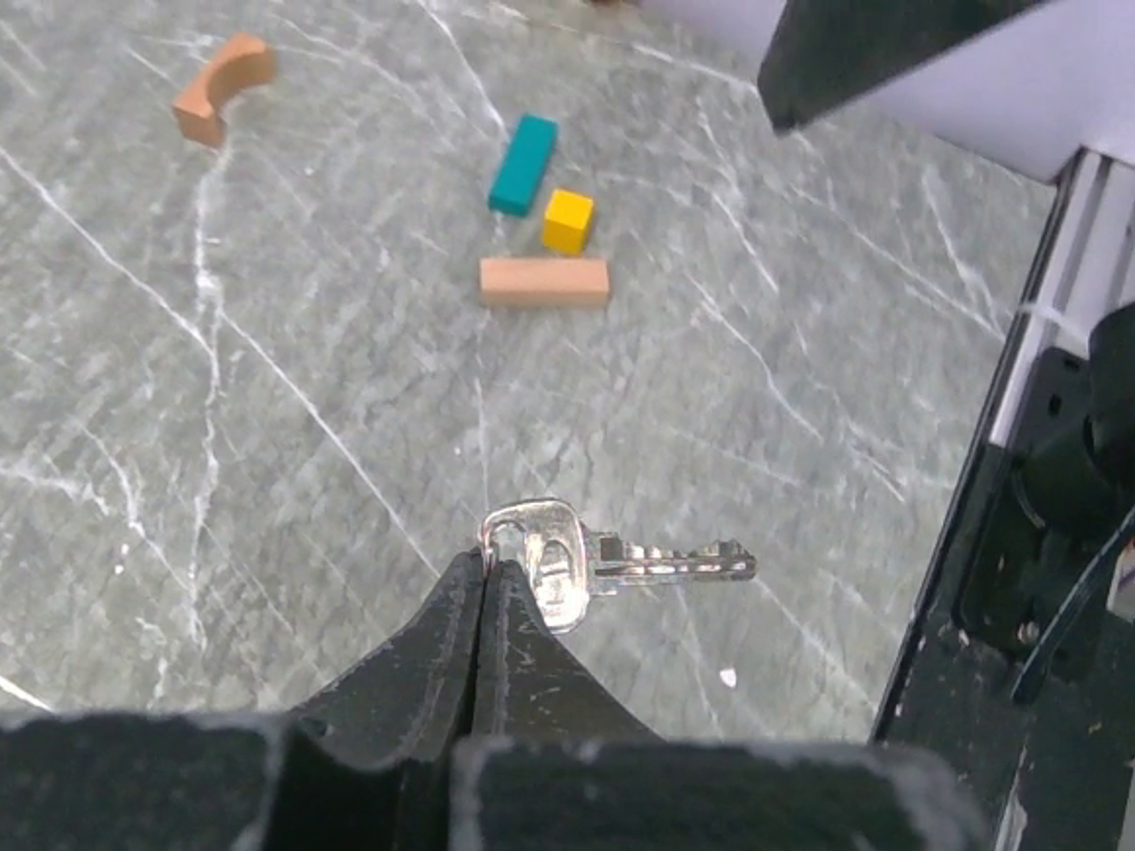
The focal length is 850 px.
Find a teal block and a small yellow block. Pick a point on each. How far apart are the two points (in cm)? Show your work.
Teal block: at (525, 161), depth: about 53.5 cm
Small yellow block: at (572, 206), depth: about 50.6 cm
Gap in the image plane: about 4.7 cm
Depth gap = 53.5 - 50.6 = 2.9 cm
Total distance = sqrt(gap in the image plane^2 + depth gap^2) = sqrt(4.7^2 + 2.9^2) = 5.5 cm
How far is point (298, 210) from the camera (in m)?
0.520
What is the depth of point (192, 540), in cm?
42.5
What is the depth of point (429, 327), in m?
0.490
